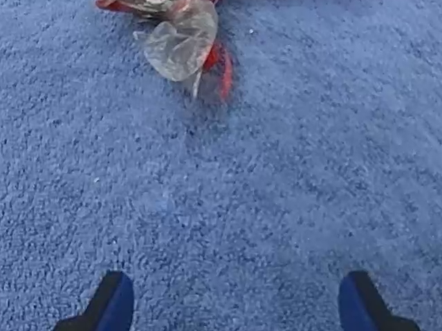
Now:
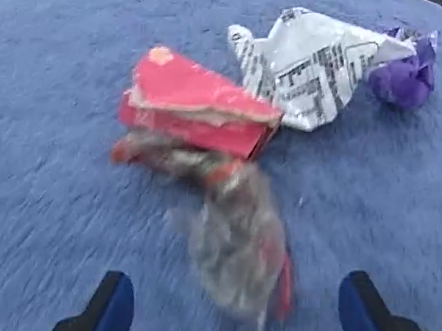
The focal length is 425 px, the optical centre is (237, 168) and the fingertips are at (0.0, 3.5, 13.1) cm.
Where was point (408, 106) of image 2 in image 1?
out of view
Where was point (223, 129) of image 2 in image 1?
out of view
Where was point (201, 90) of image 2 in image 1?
out of view
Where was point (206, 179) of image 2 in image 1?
[168, 11]
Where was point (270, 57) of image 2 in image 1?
out of view
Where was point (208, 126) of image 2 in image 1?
out of view
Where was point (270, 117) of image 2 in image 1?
out of view
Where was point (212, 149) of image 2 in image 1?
out of view
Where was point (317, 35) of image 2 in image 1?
out of view
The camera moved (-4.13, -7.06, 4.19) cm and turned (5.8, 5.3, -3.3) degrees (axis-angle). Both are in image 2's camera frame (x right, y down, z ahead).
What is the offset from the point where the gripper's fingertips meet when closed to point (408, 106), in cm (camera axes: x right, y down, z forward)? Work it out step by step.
In image 1: out of view, so can't triangulate
Depth by eye ≈ 24.0 cm
Right of the camera ≈ 10.3 cm
Down from the camera ≈ -3.8 cm
From the fingertips = (right, down, depth) − fingertips = (10.3, -3.8, 24.0) − (0.0, 3.5, 13.1) = (10.3, -7.3, 10.9) cm
Between the fingers? no
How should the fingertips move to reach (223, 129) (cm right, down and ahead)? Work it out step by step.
In image 1: out of view, so can't triangulate
Depth by eye ≈ 18.6 cm
Right of the camera = (x − centre x) × depth / focal length = (223 − 237) × 18.6 / 425 = -0.6 cm
Down from the camera = (y − centre y) × depth / focal length = (129 − 168) × 18.6 / 425 = -1.7 cm
From the fingertips = (right, down, depth) − fingertips = (-0.6, -1.7, 18.6) − (0.0, 3.5, 13.1) = (-0.6, -5.2, 5.5) cm
Between the fingers? no
